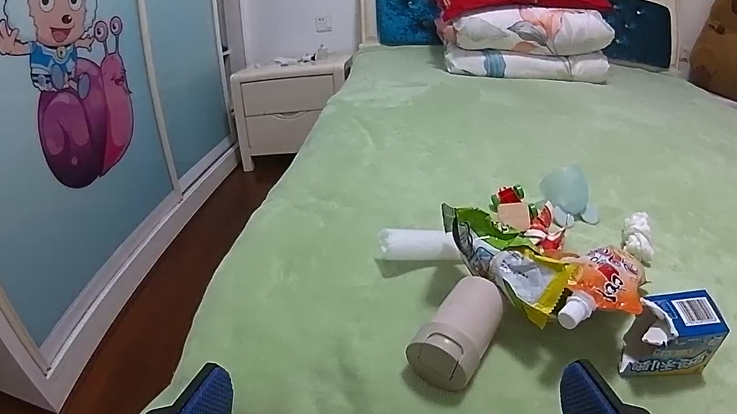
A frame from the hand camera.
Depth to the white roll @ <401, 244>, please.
0.390 m
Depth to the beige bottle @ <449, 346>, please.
0.263 m
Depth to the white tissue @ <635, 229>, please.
0.417 m
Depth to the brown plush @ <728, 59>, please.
1.504 m
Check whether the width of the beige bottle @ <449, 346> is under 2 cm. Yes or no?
no
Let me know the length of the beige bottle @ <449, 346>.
0.087 m
